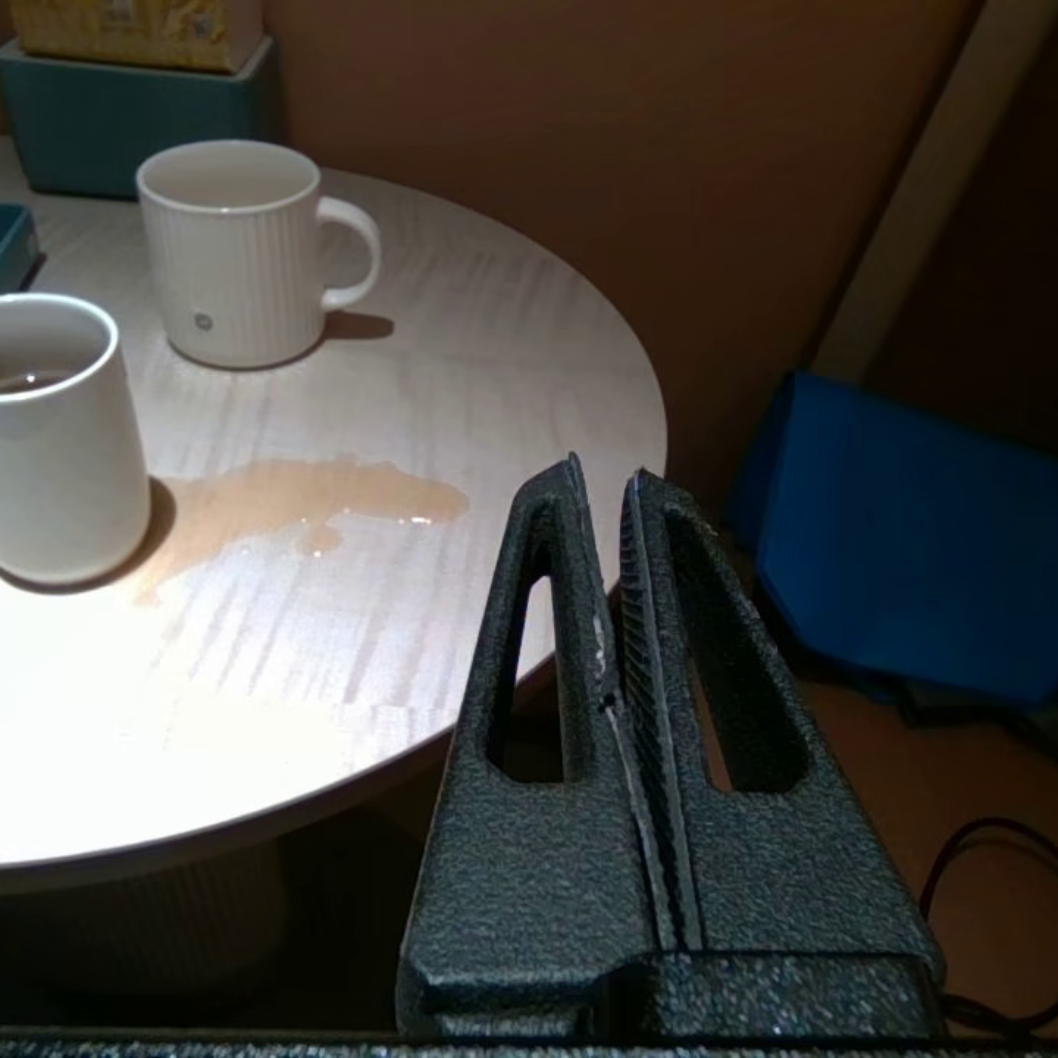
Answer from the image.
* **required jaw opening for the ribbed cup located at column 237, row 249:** 12 cm.
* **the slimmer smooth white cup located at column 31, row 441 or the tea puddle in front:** The slimmer smooth white cup.
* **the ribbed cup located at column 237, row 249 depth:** 48 cm.
